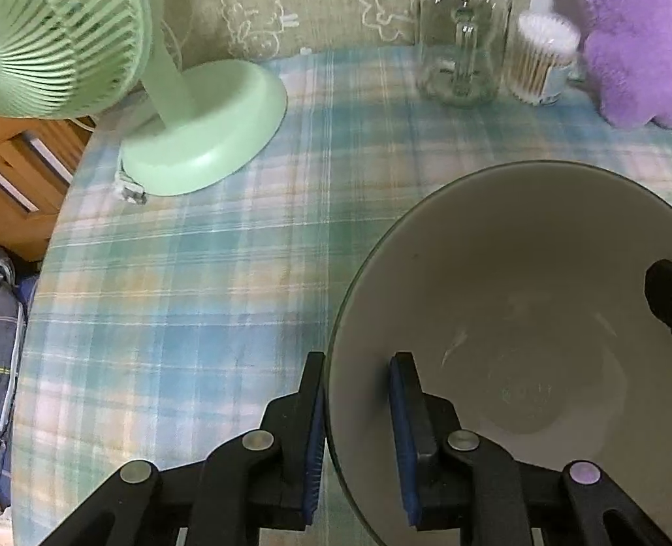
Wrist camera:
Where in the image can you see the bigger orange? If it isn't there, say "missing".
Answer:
missing
Point to the large grey-white bowl. If it isn't there, say "missing".
Answer:
[517, 339]
Which of the two, the spot at pixel [246, 392] or the spot at pixel [469, 508], is further from the camera?
Answer:
The spot at pixel [246, 392].
